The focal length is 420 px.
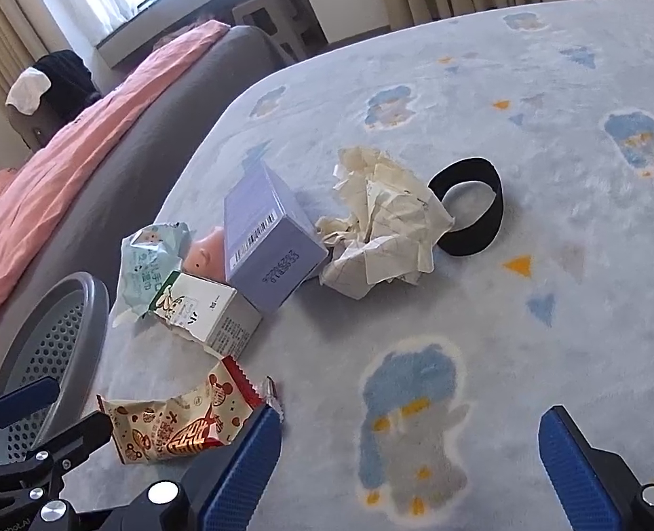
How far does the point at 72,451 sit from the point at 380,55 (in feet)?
1.683

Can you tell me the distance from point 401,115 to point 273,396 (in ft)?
0.864

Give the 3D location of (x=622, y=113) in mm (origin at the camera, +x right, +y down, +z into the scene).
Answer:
(213, -122, 240)

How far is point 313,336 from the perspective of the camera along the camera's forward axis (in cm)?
23.2

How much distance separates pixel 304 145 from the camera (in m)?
0.390

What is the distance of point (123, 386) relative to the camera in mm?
285

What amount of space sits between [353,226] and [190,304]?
0.115 m

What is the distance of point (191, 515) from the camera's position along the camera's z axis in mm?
70

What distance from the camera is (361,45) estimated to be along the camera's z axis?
0.540m

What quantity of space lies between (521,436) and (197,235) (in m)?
0.312

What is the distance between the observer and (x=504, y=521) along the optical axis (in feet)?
0.419

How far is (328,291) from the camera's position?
0.816 feet

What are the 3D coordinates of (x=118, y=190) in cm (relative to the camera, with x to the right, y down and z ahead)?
(-36.5, -13.3, 65.0)

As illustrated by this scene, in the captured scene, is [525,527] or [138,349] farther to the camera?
[138,349]

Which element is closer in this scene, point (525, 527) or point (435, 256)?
point (525, 527)

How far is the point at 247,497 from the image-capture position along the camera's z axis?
0.088 meters

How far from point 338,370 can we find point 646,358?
0.150 meters

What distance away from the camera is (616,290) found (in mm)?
165

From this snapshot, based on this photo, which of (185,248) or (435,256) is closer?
(435,256)

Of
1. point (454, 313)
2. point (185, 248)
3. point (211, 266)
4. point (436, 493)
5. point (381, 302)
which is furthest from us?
point (185, 248)

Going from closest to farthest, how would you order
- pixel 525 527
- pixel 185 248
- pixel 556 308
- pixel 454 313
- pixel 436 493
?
pixel 525 527 < pixel 436 493 < pixel 556 308 < pixel 454 313 < pixel 185 248

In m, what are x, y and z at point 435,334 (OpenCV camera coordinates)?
(0.053, 0.034, 0.197)

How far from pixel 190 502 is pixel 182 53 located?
111.0 centimetres
